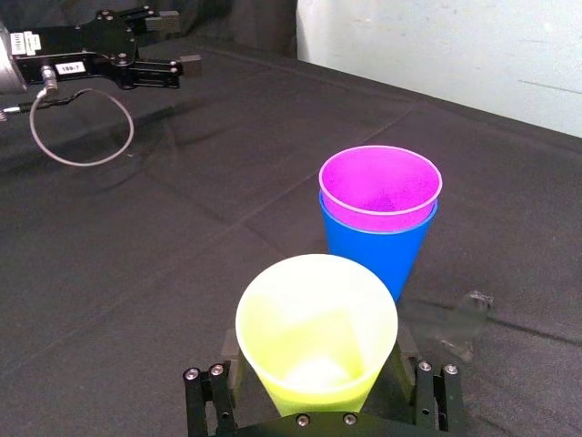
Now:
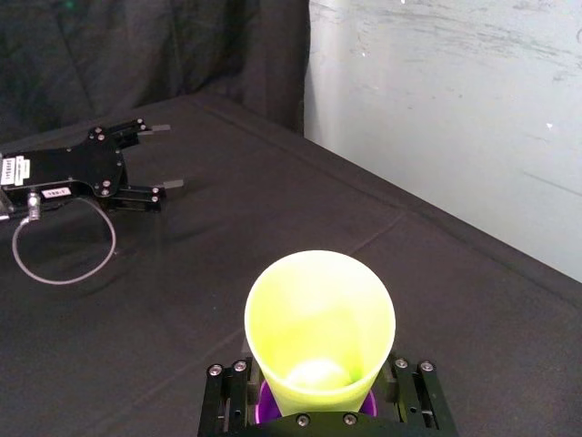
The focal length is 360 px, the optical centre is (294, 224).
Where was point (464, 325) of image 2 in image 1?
[491, 179]
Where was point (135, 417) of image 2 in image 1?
[178, 272]
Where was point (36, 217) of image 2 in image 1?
[53, 86]
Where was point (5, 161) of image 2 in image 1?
[12, 35]
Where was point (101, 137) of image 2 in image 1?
[109, 18]
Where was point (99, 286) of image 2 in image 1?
[118, 182]
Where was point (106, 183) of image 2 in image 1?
[122, 55]
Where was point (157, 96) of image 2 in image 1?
[146, 40]
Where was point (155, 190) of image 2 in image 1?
[172, 63]
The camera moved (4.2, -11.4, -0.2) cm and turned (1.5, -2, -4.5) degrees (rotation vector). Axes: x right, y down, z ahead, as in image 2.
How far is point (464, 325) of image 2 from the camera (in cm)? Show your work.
Same point in image 1: (491, 179)
Lens distortion: small
Corrected for the turn = (491, 179) rotated by (-1.5, 2, 4.5) degrees = (510, 204)
Disparity in y = 204 - 325 = -121 px
Pixels from centre = 204 - 224 = -20 px
Depth = (focal length · move down - pixels from centre · move ahead) / disparity = (360 · (-11.4) - (-20) · (-0.2)) / (-121) = (-4104 - 4) / (-121) = -4108 / (-121) = 34.0 cm
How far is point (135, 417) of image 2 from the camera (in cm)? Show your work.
Same point in image 1: (178, 272)
Lens distortion: small
Corrected for the turn = (178, 272) rotated by (-1.5, 2, 4.5) degrees = (188, 272)
Disparity in y = 272 - 417 = -145 px
Pixels from centre = 272 - 224 = 48 px
Depth = (focal length · move down - pixels from centre · move ahead) / disparity = (360 · (-11.4) - 48 · (-0.2)) / (-145) = (-4104 - (-9.6)) / (-145) = -4094.4 / (-145) = 28.2 cm
